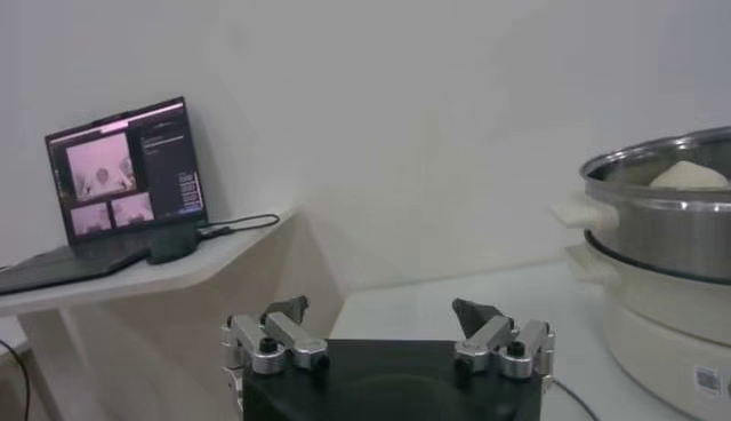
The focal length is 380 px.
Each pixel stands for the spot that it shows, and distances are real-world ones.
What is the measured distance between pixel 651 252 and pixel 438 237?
42.6 centimetres

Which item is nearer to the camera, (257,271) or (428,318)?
(428,318)

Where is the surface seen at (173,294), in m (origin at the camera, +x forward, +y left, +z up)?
(0.860, 0.447, -0.189)

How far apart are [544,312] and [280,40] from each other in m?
0.651

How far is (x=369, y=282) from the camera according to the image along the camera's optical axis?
77.6 centimetres

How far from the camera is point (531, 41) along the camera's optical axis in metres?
0.636

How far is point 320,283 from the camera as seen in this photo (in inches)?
31.30

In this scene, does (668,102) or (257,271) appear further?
(257,271)

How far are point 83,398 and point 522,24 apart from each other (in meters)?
1.135

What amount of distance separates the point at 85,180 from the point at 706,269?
3.294 ft

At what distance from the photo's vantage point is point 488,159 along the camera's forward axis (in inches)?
27.08

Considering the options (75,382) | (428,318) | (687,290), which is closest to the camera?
(687,290)

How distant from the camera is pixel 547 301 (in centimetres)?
58.4

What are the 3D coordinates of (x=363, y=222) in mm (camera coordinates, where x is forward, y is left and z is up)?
(750, 7, -20)

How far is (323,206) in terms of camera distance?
75.7cm

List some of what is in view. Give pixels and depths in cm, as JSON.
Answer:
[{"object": "laptop", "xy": [125, 172], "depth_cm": 77.0}]

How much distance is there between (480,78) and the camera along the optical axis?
0.661 meters

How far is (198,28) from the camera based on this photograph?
71.9cm
